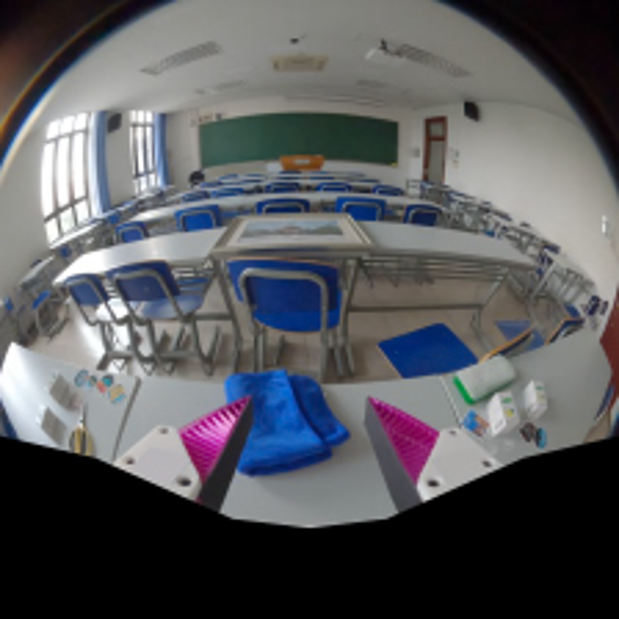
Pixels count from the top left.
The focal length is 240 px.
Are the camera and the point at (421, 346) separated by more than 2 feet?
Yes.

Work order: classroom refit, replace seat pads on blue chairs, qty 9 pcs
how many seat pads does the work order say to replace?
9 pcs

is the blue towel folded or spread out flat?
The blue towel is folded.

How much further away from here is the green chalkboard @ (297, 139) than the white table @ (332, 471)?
Roughly 16.4 feet.

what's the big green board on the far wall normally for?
Writing on with chalk

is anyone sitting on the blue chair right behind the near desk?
No, that chair is empty.

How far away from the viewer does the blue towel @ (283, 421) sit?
Roughly 1.1 feet.

